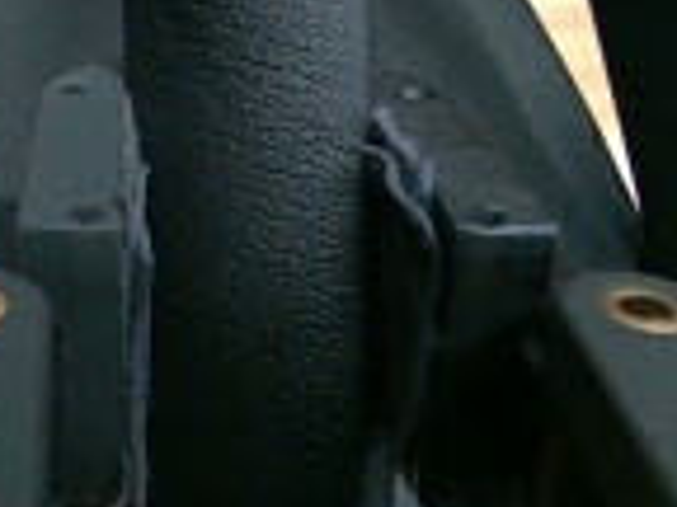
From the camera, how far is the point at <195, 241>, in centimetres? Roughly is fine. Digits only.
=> 9
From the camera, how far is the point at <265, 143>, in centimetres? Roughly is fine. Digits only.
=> 9
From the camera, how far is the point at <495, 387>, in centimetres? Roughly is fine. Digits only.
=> 9
